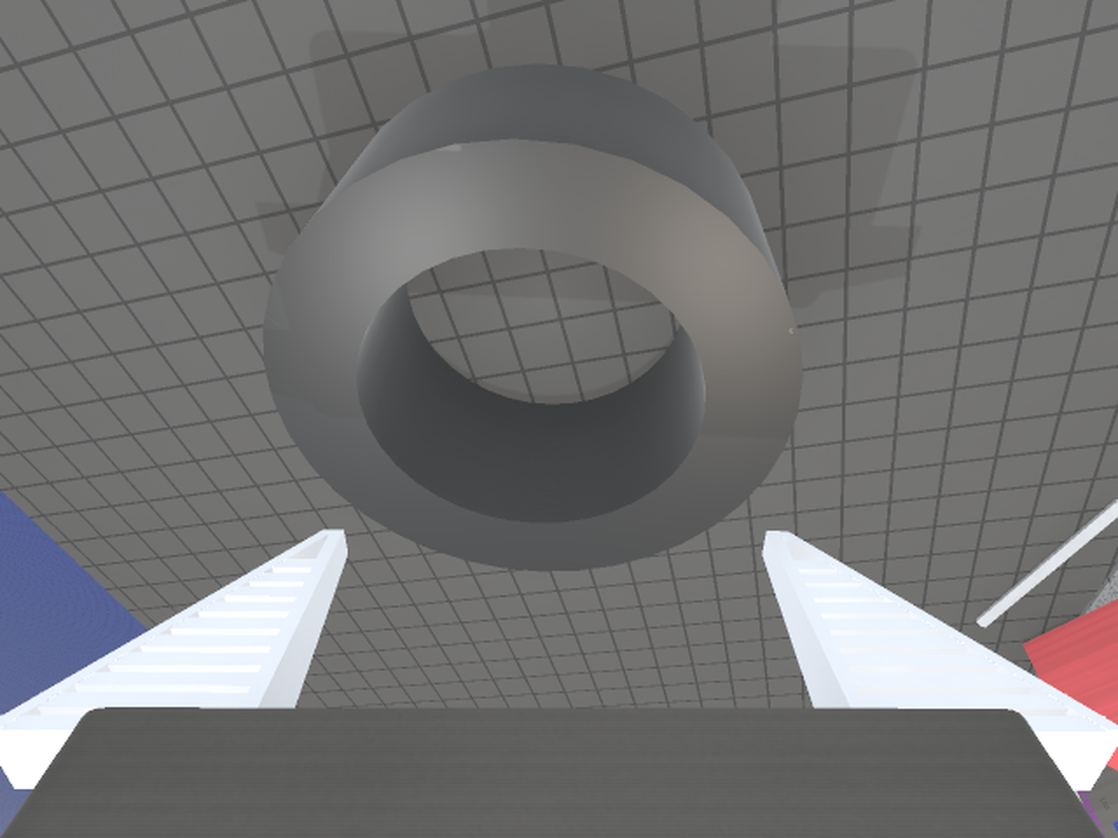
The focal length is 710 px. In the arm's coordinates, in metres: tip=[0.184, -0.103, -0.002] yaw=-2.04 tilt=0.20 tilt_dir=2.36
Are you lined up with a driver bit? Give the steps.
Driver bit: at (1050, 563)
Spot straight below the gripper: (574, 315)
Gap right in the picture ≈ 0.167 m
Gap up in the picture ≈ -0.091 m
Picture right, in the arm's axes = (cos(yaw), sin(yaw)) = (cos(-2.04), sin(-2.04)) = (-0.452, -0.892)
Picture up, in the arm's axes = (-sin(yaw), cos(yaw)) = (0.892, -0.452)
Move = gap right × picture right + gap up × picture up = 0.167 × (-0.452, -0.892) + (-0.091) × (0.892, -0.452) = (-0.157, -0.108) m
Goal = tip + move = (0.184, -0.103) + (-0.157, -0.108) = (0.027, -0.211) m
Length of the move = √((-0.157)² + (-0.108)²) = 0.191 m
Lined up (within 0.02 m)? 0.191 ≥ 0.02, so no
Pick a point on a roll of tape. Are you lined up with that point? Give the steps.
Roll of tape: at (486, 446)
Spot straight below the gripper: (574, 315)
Gap right in the picture ≈ -0.023 m
Gap up in the picture ≈ -0.028 m
Picture right, in the arm's axes = (cos(yaw), sin(yaw)) = (cos(-2.04), sin(-2.04)) = (-0.452, -0.892)
Picture up, in the arm's axes = (-sin(yaw), cos(yaw)) = (0.892, -0.452)
Move = gap right × picture right + gap up × picture up = -0.023 × (-0.452, -0.892) + (-0.028) × (0.892, -0.452) = (-0.015, 0.033) m
Goal = tip + move = (0.184, -0.103) + (-0.015, 0.033) = (0.169, -0.070) m
Length of the move = √((-0.015)² + 0.033²) = 0.036 m
Lined up (within 0.02 m)? 0.036 ≥ 0.02, so no
